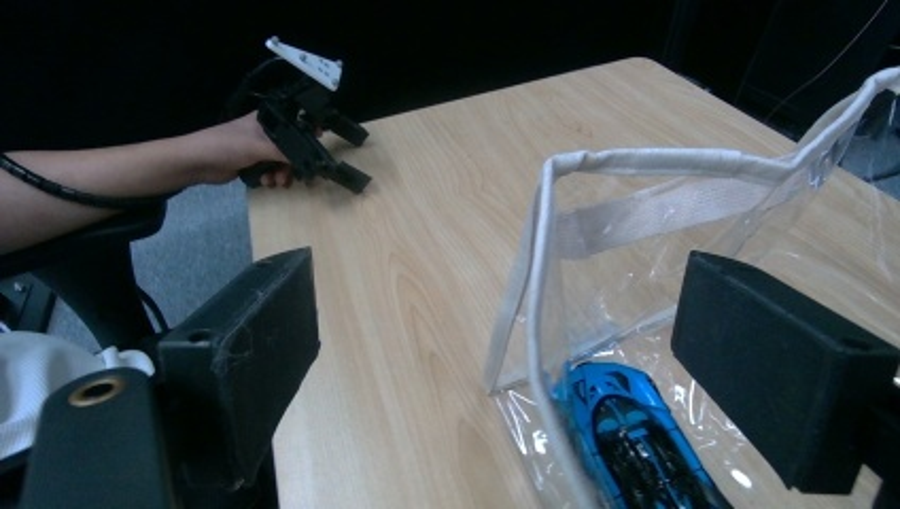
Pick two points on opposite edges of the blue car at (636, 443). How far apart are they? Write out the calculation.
Physical size ≈ 6.3 cm
Edges: (588, 473), (673, 421)
Size in pixels = √((673 - 588)² + (473 - 421)²) = 100 px
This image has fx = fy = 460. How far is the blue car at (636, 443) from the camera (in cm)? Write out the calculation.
Distance = focal length · physical size / size in pixels = 460 · 6.3 / 100 = 29.0 cm
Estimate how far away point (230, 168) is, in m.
0.48
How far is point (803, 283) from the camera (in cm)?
38.0
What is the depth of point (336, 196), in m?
0.51
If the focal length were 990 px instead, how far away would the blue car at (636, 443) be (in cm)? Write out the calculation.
Distance = focal length · physical size / size in pixels = 990 · 6.3 / 100 = 62.4 cm
